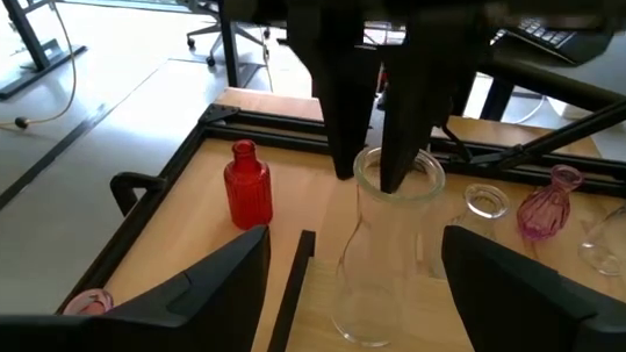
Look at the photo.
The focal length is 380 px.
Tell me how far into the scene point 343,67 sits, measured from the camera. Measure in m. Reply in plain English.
The depth at point 343,67 is 0.185 m.

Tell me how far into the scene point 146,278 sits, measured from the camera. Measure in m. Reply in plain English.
The depth at point 146,278 is 0.468 m.

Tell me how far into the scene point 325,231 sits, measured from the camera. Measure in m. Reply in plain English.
The depth at point 325,231 is 0.529 m.

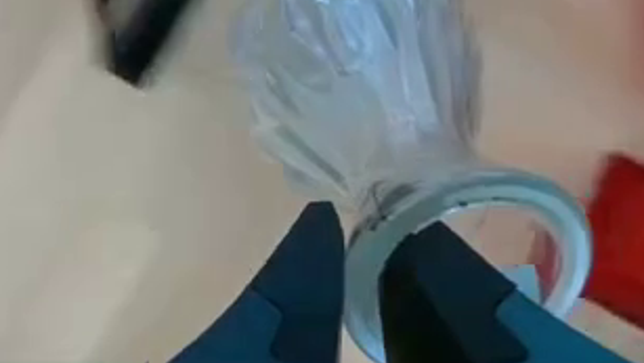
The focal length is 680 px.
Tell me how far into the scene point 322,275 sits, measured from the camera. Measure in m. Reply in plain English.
The depth at point 322,275 is 0.079 m.

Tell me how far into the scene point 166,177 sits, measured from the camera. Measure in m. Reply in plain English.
The depth at point 166,177 is 0.343 m.

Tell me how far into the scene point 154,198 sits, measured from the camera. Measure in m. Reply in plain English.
The depth at point 154,198 is 0.345 m.

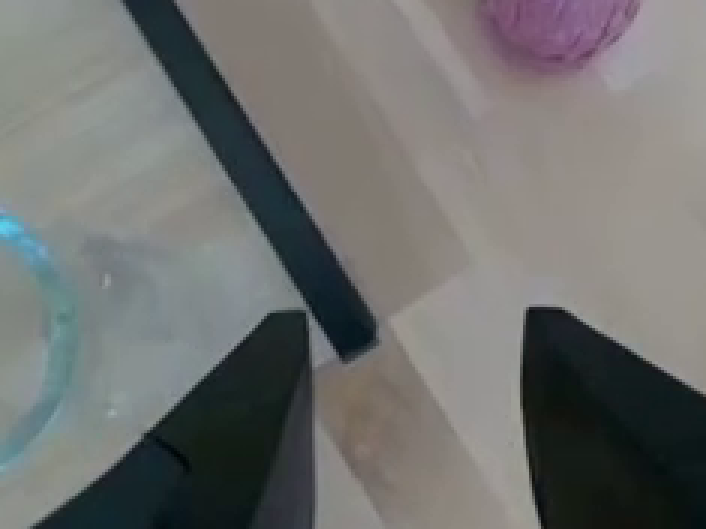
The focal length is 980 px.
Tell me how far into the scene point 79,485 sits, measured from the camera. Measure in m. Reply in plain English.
The depth at point 79,485 is 0.294 m.

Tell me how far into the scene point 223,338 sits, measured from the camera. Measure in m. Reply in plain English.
The depth at point 223,338 is 0.295 m.

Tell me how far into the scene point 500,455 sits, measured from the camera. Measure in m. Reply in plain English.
The depth at point 500,455 is 0.437 m.

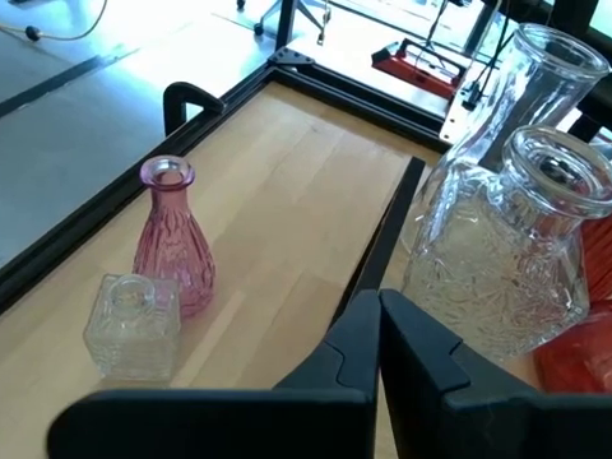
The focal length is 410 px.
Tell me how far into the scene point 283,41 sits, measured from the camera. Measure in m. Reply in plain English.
The depth at point 283,41 is 2.284 m.

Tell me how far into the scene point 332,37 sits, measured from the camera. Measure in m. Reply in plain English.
The depth at point 332,37 is 2.529 m.

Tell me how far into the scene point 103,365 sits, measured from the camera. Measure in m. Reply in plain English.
The depth at point 103,365 is 0.308 m.

